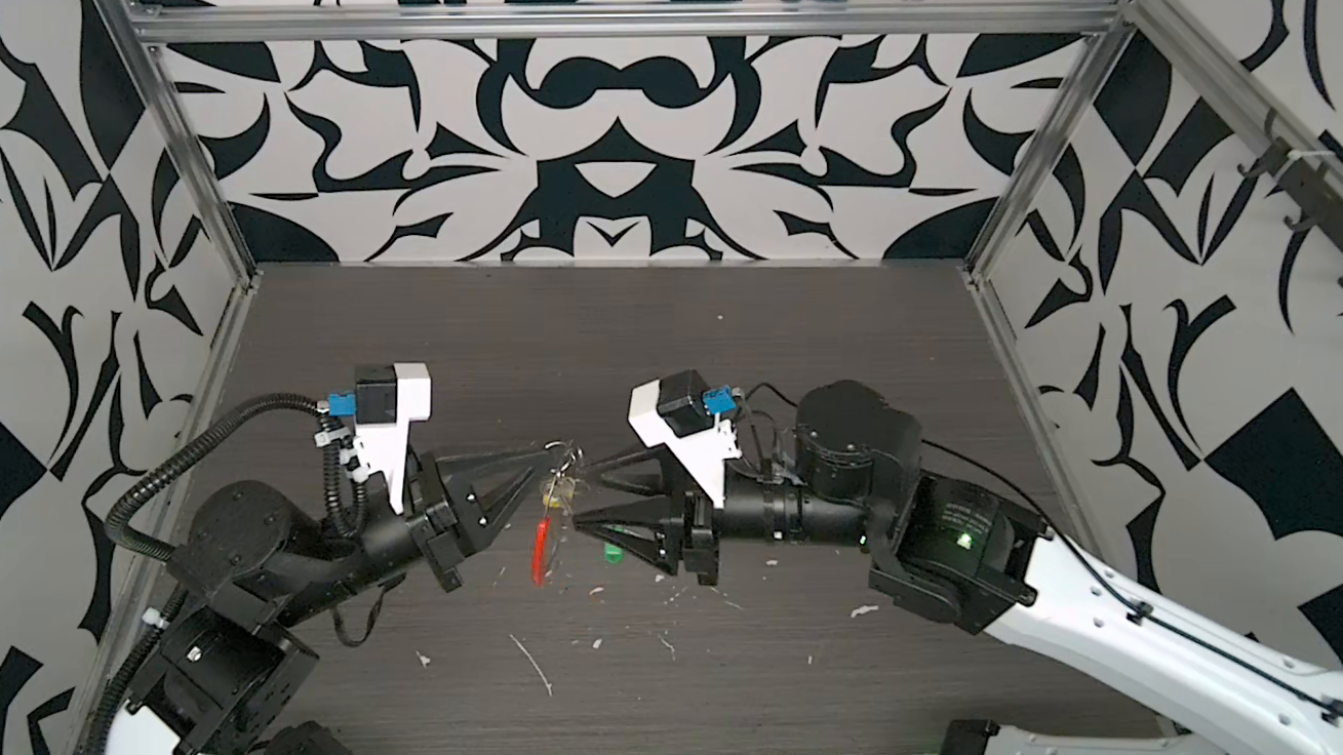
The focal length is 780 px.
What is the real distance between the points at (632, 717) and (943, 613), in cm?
44.9
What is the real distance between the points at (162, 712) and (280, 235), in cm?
90.2
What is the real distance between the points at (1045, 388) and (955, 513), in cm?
78.4
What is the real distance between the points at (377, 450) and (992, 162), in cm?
103.6
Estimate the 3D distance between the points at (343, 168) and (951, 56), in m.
0.850
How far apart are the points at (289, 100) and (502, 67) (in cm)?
29.5
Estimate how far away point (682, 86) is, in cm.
104.8
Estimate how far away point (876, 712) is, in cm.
81.5
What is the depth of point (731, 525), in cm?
51.7
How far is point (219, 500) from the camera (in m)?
0.448
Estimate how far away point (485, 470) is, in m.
0.521
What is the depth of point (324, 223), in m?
1.210
